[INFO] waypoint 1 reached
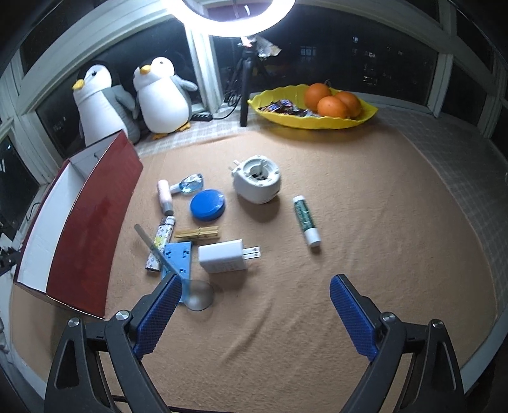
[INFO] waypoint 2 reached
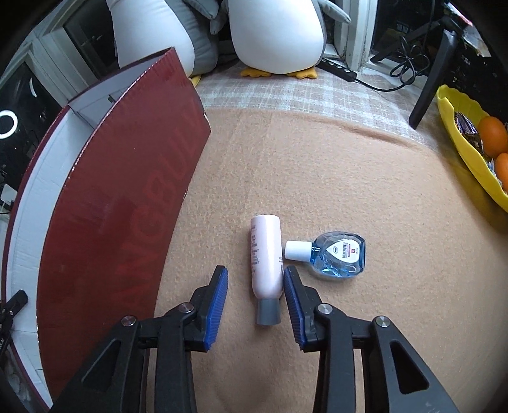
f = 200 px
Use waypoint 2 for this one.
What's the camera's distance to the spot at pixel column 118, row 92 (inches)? 5.2
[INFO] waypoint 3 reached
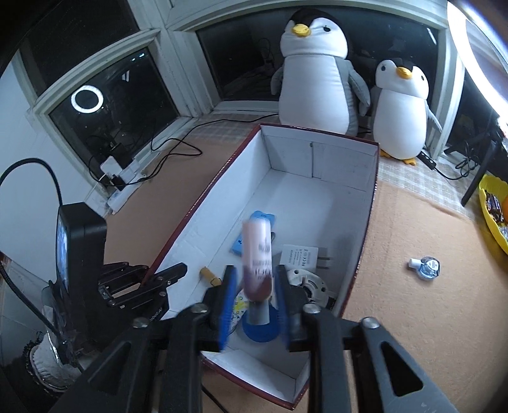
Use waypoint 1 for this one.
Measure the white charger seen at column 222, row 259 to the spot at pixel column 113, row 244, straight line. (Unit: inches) 7.4
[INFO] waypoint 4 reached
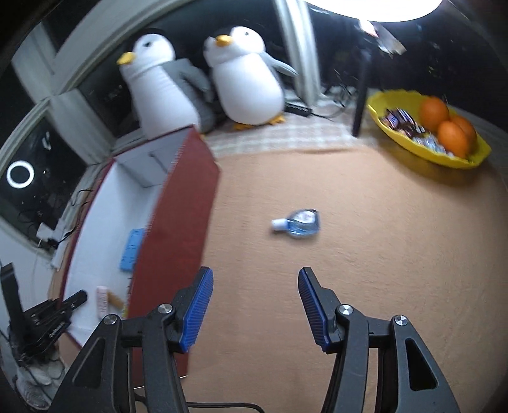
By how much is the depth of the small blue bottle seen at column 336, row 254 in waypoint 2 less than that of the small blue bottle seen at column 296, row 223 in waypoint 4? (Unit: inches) 4.3
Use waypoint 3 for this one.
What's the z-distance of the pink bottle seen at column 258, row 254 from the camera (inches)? 4.7
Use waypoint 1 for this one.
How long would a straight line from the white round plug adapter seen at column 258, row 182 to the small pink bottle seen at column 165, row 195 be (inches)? 5.9
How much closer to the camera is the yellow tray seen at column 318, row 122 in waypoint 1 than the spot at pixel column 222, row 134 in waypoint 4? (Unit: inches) 2.5
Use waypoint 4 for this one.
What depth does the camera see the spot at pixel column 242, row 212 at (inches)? 10.7
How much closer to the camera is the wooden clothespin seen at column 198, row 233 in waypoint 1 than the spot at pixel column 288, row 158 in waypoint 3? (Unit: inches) 3.5
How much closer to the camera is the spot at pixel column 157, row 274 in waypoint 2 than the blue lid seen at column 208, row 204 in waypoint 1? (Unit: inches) 5.0
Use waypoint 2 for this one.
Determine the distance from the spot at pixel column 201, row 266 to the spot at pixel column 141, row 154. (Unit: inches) 3.6
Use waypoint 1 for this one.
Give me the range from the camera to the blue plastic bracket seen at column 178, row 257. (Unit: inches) 9.1
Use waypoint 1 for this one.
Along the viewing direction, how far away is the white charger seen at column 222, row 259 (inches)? 7.8
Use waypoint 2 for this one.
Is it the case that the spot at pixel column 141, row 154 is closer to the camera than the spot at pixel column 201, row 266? yes
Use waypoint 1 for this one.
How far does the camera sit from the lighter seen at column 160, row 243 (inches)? 9.5
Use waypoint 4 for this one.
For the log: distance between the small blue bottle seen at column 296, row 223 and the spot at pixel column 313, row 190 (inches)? 2.5
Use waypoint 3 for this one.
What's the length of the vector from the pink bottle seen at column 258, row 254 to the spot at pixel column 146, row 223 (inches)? 13.8
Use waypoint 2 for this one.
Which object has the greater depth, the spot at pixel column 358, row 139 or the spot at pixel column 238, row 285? spot at pixel column 358, row 139
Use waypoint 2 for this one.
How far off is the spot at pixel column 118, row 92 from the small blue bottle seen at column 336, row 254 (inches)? 9.7
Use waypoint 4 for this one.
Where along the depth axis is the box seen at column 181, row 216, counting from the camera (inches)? 8.3
